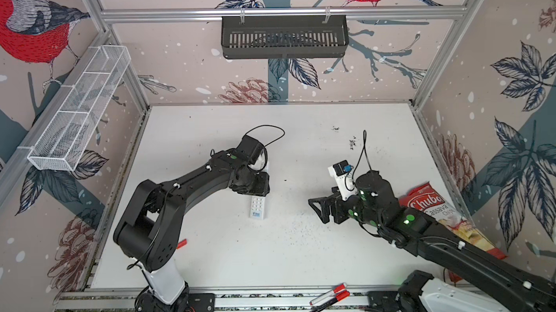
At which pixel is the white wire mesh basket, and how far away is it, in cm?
(63, 140), 73.2 cm
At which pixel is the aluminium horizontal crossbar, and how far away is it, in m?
(322, 13), 0.944 m
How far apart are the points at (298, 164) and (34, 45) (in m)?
0.85
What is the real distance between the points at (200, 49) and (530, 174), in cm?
108.0
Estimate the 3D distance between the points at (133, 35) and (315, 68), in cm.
70.8
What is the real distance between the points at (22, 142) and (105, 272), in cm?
43.9
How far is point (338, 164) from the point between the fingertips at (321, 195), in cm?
14.2
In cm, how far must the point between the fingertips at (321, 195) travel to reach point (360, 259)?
22.9
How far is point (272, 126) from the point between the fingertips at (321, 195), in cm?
23.8
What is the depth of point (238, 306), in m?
0.77
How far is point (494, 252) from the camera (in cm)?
80.0
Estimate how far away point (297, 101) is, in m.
1.28
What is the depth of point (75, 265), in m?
0.85
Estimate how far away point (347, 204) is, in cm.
69.6
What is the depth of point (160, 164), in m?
1.07
